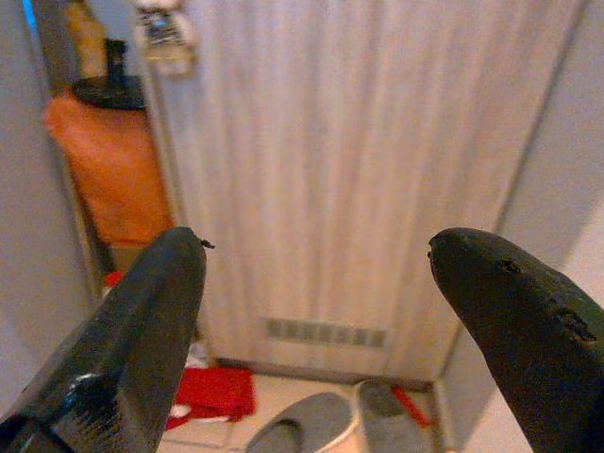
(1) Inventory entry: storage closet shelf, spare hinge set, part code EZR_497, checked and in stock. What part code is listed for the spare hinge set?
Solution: EZR_497
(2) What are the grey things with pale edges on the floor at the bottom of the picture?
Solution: They look like a pair of grey shoes.
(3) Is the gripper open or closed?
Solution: It is open.
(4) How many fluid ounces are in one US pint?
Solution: 16 fluid ounces
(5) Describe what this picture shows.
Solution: Two dark gripper fingers are held apart in front of a pale, wood-look closet door with a vent near the bottom, with grey shoes and a red cloth on the tiled floor and an orange item on the left.
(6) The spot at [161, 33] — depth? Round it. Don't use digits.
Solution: Eighteen inches.
